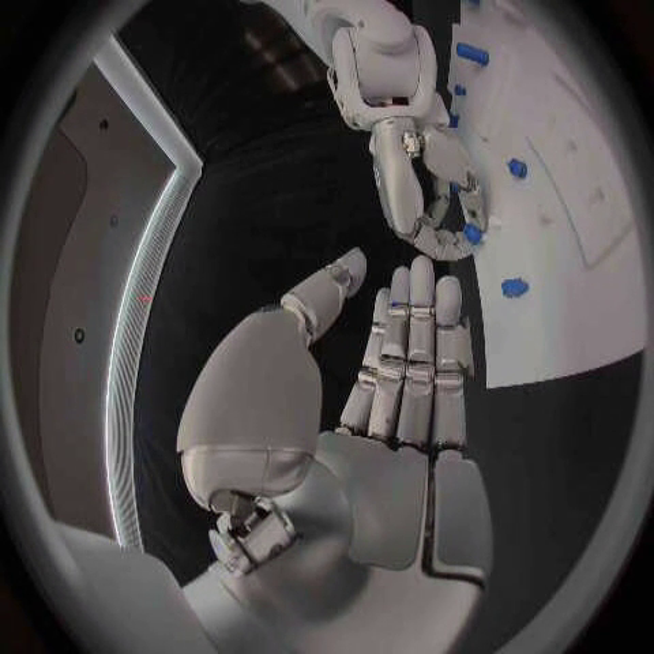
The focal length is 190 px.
### What's the distance from my viewpoint to the spot at (300,176)?
Approximately 87.4 centimeters.

### How far from the camera would you say the spot at (202,190) is?
Approximately 115.5 centimeters.

### Can you estimate how far the spot at (300,176) is from the spot at (181,294)?
Approximately 87.9 centimeters.

### Depth reading at the spot at (169,395)?
Approximately 75.8 centimeters.

### Let me know the depth of the spot at (176,199).
Approximately 102.1 centimeters.

### What is the distance between the camera and the spot at (240,228)?
Approximately 89.3 centimeters.

### How far away from the viewer does the spot at (181,294) sit?
Approximately 89.3 centimeters.

